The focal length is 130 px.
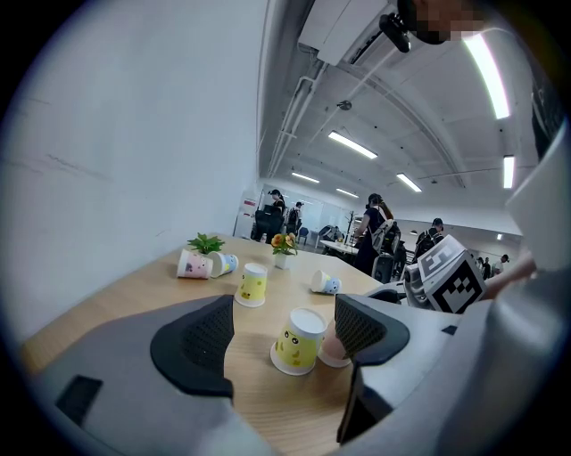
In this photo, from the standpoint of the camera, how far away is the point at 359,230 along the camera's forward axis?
1.609 m

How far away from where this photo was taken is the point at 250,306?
27.5cm

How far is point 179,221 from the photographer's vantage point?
0.494 metres

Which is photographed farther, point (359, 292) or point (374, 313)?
point (359, 292)

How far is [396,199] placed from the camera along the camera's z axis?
14.602ft

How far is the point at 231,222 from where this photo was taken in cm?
183.0

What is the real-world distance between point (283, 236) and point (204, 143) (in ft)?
1.911

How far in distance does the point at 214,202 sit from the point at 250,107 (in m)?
1.012

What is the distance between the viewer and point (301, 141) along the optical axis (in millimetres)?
3784

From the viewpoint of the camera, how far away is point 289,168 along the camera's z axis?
195.30 inches

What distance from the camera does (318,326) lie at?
0.154 metres

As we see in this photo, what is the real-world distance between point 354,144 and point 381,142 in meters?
1.333

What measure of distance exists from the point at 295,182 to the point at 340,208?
6.526 ft

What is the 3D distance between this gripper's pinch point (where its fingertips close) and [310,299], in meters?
0.309

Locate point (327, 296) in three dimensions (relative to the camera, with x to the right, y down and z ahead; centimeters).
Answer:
(13.9, 22.1, 40.6)

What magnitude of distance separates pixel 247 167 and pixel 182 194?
181.5 cm

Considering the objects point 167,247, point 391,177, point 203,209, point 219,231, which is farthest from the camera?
point 391,177

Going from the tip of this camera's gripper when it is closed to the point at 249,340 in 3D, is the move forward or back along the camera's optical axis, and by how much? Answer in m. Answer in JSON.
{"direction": "forward", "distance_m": 0.074}

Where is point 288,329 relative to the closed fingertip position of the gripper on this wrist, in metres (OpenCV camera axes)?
(-0.004, 0.079, 0.042)

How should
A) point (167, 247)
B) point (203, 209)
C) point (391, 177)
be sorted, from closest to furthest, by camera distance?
point (167, 247), point (203, 209), point (391, 177)

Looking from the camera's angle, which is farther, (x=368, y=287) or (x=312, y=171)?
(x=312, y=171)

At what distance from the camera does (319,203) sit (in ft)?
16.182

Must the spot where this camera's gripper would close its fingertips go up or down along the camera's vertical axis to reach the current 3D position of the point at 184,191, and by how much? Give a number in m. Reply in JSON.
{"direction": "up", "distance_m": 0.211}

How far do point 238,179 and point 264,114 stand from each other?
1.476m

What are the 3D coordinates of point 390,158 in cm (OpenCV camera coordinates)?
(323.0, -216.9, 325.4)

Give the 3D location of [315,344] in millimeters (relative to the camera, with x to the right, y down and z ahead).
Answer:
(39, 149, 140)
